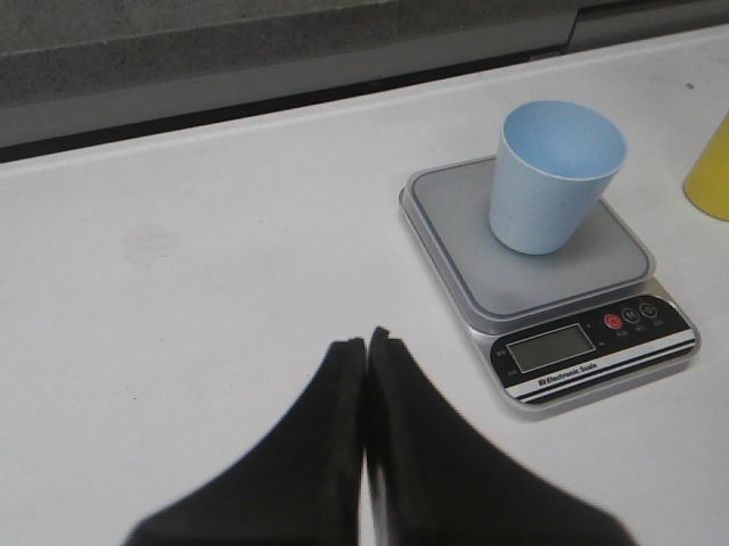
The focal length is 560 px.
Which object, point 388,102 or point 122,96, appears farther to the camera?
point 388,102

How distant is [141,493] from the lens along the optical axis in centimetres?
31.3

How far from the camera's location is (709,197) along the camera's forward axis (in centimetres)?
46.5

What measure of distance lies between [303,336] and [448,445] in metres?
0.312

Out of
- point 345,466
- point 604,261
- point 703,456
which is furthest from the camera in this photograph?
point 604,261

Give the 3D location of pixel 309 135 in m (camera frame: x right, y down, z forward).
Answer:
(-0.052, -0.104, 0.520)

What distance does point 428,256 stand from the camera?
411 millimetres

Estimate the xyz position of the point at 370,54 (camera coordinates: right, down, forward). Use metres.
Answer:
(0.005, -0.186, 0.537)

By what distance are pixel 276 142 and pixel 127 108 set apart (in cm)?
13.0

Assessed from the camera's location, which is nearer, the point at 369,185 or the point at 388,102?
the point at 369,185

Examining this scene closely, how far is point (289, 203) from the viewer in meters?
0.464

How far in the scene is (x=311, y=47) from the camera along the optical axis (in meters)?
0.495

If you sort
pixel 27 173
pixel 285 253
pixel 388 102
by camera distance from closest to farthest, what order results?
pixel 285 253
pixel 27 173
pixel 388 102

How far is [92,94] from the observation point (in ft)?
1.535

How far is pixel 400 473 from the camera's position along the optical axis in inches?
2.81

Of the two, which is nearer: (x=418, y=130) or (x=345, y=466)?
(x=345, y=466)

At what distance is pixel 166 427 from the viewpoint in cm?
33.8

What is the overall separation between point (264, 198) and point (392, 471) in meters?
0.405

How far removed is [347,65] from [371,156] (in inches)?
3.97

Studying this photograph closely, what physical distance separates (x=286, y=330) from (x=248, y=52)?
0.246 meters

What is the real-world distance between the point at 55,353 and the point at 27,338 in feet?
0.078

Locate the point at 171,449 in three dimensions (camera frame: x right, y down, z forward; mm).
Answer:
(-113, 118, 329)

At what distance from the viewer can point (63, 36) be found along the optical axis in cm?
43.0
